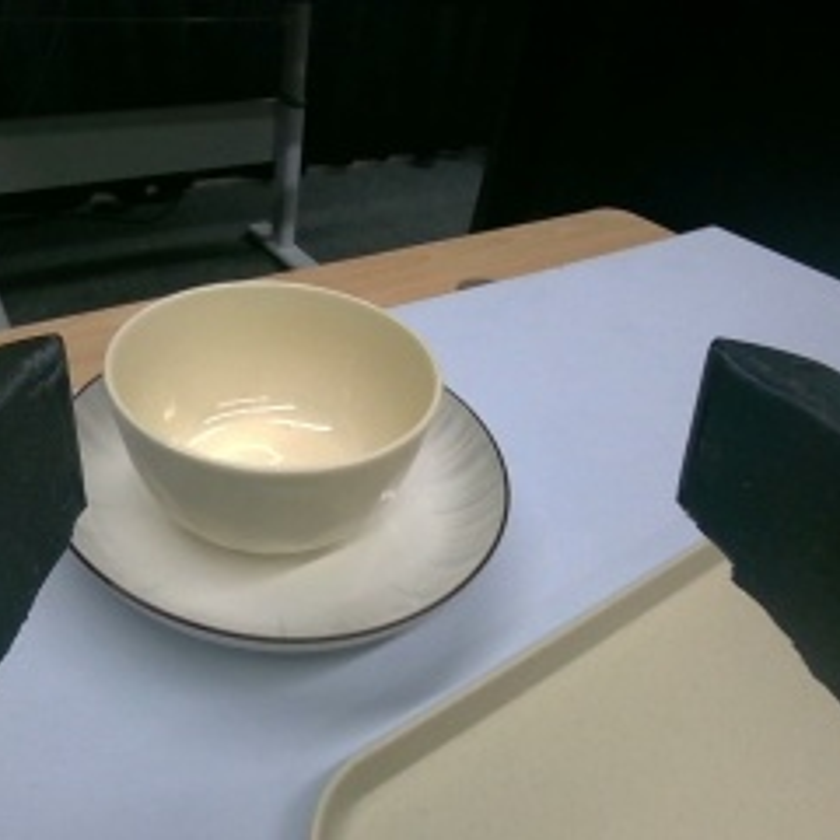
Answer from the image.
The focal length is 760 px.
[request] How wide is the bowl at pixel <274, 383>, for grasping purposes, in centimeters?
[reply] About 11.0 cm.
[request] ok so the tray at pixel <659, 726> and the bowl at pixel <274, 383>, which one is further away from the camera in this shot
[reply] That would be the bowl.
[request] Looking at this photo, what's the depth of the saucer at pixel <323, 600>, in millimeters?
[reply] Somewhere near 273 mm.
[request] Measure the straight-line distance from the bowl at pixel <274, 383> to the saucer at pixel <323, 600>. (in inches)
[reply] That's roughly 4.2 in.
